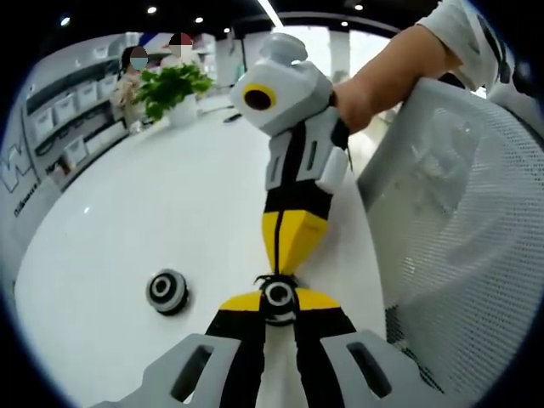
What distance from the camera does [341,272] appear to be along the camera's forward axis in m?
0.150

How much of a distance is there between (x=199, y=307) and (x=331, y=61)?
511.3cm

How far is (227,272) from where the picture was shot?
157 mm

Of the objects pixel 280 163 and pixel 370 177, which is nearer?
pixel 280 163

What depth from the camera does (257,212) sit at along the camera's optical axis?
0.704 feet

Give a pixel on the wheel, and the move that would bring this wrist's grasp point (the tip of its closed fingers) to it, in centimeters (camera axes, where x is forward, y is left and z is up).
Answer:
[280, 294], offset (1.0, 0.1, -0.6)

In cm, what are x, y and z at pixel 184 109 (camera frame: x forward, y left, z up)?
(59.5, 37.7, 41.0)

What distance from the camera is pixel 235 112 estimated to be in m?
0.669

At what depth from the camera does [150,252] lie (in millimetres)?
174

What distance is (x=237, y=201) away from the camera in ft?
0.765

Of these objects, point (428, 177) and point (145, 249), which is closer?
point (428, 177)

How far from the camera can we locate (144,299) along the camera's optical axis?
12.9 cm

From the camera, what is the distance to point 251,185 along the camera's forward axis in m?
0.257

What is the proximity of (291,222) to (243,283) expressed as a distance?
7.4 centimetres

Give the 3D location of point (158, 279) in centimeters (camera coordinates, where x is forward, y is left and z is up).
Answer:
(12.8, 10.5, -6.3)

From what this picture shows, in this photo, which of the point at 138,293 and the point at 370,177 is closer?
the point at 138,293

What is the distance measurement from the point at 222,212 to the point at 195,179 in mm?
110

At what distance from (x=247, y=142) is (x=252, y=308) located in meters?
0.369

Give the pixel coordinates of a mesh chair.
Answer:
(459, 213)
